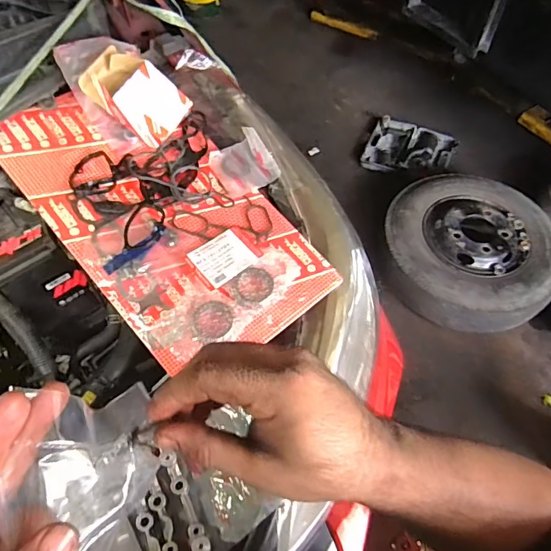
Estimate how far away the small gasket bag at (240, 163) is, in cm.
72.8
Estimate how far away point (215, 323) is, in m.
0.614
